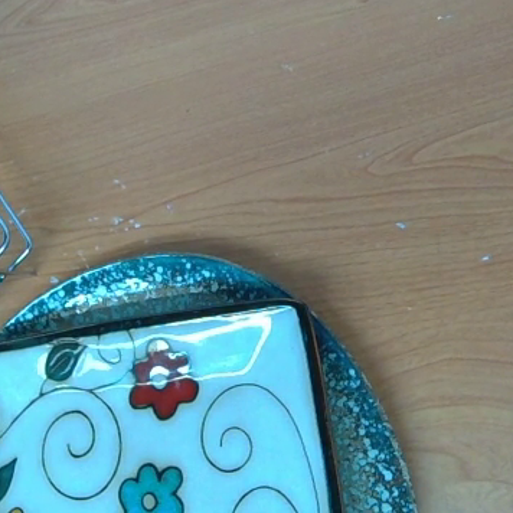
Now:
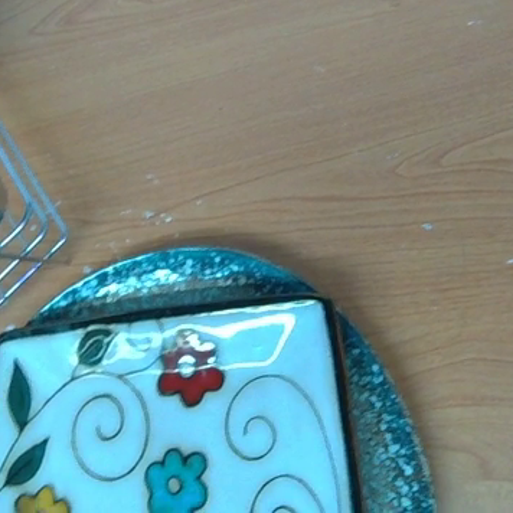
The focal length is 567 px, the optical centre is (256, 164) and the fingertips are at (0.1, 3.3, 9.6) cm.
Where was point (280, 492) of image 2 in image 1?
[258, 504]
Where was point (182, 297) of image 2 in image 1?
[153, 306]
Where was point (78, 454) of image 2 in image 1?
[49, 474]
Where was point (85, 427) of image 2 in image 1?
[55, 445]
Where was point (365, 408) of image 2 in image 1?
[343, 413]
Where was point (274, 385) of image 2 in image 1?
[250, 394]
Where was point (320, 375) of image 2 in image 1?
[297, 382]
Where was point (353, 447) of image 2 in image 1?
[332, 454]
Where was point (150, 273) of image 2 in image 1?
[119, 281]
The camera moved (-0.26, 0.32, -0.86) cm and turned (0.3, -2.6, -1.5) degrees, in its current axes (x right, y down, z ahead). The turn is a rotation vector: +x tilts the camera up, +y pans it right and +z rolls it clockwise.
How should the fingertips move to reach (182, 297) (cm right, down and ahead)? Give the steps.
Match in image 1: (153, 306)
Lens distortion: small
With the camera's turn undone = (153, 306) rotated by (-0.3, 2.6, 1.5) degrees = (176, 306)
Parallax in y = 306 - 297 = 9 px, too small to triangulate
Depth by eye ≈ 34.3 cm
Right of the camera = (x - centre x) * depth / focal length = (182 - 256) * 34.3 / 567 = -4.5 cm
Down from the camera = (y - centre y) * depth / focal length = (297 - 164) * 34.3 / 567 = 8.0 cm
Offset = (right, down, depth) - fingertips = (-4.5, 8.0, 34.3) - (0.1, 3.3, 9.6) = (-4.6, 4.7, 24.7) cm
Would the fingertips close on that exact spot? no
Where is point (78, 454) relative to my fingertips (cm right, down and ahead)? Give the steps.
Match in image 1: (49, 474)
Lens distortion: small
With the camera's turn undone = (49, 474) rotated by (-0.3, 2.6, 1.5) degrees = (69, 468)
Parallax in y = 468 - 454 = 14 px
Pixels from centre = 468 - 164 = 304 px
Depth = (focal length * move down - pixels from centre * move ahead) / parallax = (567 * 0.32 - 304 * (-0.86)) / 14 = (181.44 - (-261.44)) / 14 = 442.88 / 14 = 31.6 cm
Right of the camera ≈ -10.0 cm
Down from the camera ≈ 16.4 cm
Offset = (right, down, depth) - fingertips = (-10.0, 16.4, 31.6) - (0.1, 3.3, 9.6) = (-10.1, 13.1, 22.0) cm
Would the fingertips close on that exact spot? no
